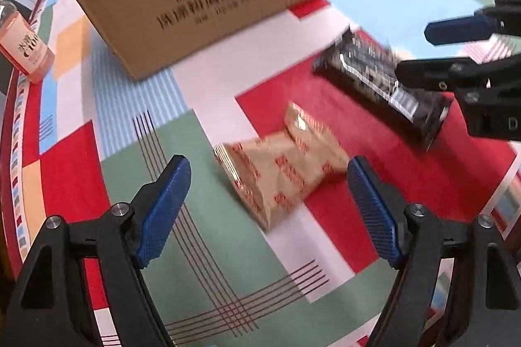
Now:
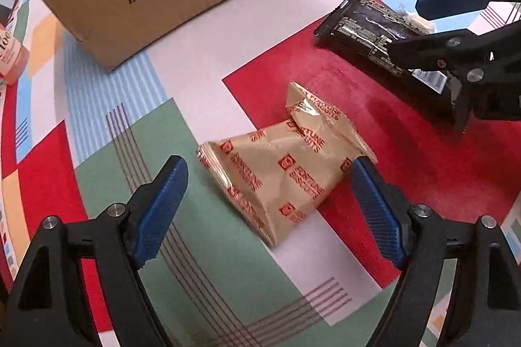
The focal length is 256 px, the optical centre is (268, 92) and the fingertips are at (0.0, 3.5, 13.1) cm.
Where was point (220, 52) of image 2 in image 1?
[233, 73]
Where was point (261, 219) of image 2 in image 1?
[259, 205]
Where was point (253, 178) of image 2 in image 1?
[255, 172]
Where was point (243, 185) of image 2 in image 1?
[247, 177]
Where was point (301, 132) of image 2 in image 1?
[294, 141]
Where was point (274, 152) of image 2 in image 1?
[272, 154]
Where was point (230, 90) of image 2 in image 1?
[241, 106]
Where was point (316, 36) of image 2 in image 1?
[313, 66]
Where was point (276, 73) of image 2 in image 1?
[279, 94]
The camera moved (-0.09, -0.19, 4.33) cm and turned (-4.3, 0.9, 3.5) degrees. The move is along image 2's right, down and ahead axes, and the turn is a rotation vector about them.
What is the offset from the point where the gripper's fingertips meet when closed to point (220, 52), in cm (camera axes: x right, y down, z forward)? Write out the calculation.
In image 1: (233, 73)
Lens distortion: small
With the camera's turn undone = (233, 73) rotated by (4.3, -0.9, -3.5) degrees = (227, 56)
Disparity in x = 227 − 220 = 7 px, too small to triangulate
Depth by eye ≈ 19.3 cm
Right of the camera ≈ -3.8 cm
Down from the camera ≈ -3.1 cm
From the fingertips = (right, down, depth) − fingertips = (-3.8, -3.1, 19.3) − (0.0, 3.5, 13.1) = (-3.8, -6.6, 6.2) cm
Between the fingers? no
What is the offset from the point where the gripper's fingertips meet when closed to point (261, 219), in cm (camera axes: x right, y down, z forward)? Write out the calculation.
In image 1: (259, 205)
Lens distortion: significant, but it mostly cancels in the depth
With the camera's turn undone = (259, 205) rotated by (4.3, -0.9, -3.5) degrees = (261, 183)
Disparity in y = 183 − 219 = -36 px
Pixels from centre = 183 − 92 = 91 px
Depth = (focal length × move down − pixels from centre × move ahead) ÷ disparity = (256 × (-0.19) − 91 × 4.33) ÷ (-36) = (-48.64 − 394.03) ÷ (-36) = -442.67 ÷ (-36) = 12.3 cm
Right of the camera ≈ -0.4 cm
Down from the camera ≈ 6.7 cm
From the fingertips = (right, down, depth) − fingertips = (-0.4, 6.7, 12.3) − (0.0, 3.5, 13.1) = (-0.4, 3.2, -0.8) cm
Between the fingers? no
